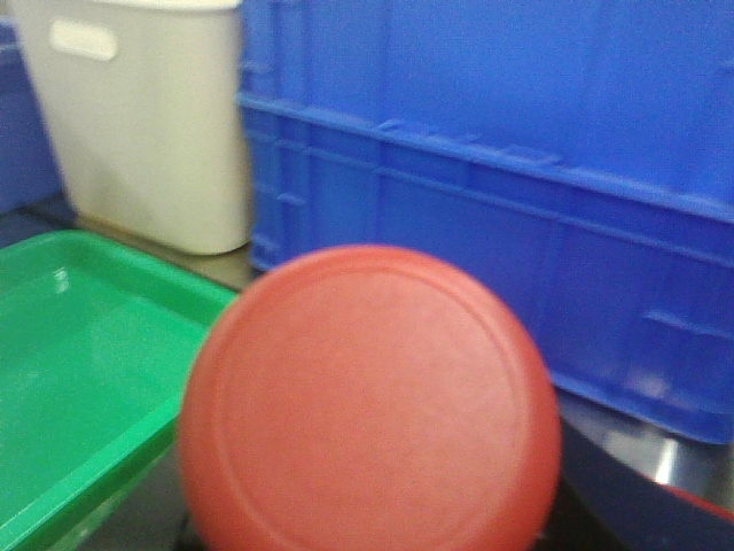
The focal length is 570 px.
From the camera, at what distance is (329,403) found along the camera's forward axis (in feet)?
0.233

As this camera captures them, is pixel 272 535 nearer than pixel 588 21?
Yes

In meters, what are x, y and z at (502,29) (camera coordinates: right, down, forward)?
(0.084, -0.140, 0.348)

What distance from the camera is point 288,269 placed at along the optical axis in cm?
8.4

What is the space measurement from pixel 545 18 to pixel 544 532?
0.323 meters

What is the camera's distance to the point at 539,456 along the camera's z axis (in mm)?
69

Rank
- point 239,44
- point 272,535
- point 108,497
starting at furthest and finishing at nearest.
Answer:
point 239,44 → point 108,497 → point 272,535

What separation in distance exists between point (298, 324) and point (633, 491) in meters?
0.048

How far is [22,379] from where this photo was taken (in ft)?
1.343

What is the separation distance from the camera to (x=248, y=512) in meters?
0.063

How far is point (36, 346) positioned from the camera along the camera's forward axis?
44.1 centimetres

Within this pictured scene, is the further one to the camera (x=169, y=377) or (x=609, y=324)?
(x=169, y=377)

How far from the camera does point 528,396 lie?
0.073m

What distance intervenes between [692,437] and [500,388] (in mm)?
390

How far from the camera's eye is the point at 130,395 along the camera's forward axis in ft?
1.314

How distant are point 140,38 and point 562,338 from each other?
39.4 cm

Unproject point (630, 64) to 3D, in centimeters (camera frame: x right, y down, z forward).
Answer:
(15.0, -10.9, 32.2)

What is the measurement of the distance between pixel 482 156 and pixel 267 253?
0.227m

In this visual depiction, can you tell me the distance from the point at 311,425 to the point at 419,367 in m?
0.016

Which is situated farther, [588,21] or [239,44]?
[239,44]

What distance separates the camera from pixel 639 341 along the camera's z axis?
0.380 metres

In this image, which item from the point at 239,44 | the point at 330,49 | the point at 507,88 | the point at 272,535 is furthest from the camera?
the point at 239,44

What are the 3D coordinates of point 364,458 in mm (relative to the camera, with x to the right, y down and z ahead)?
(0, 24, 67)
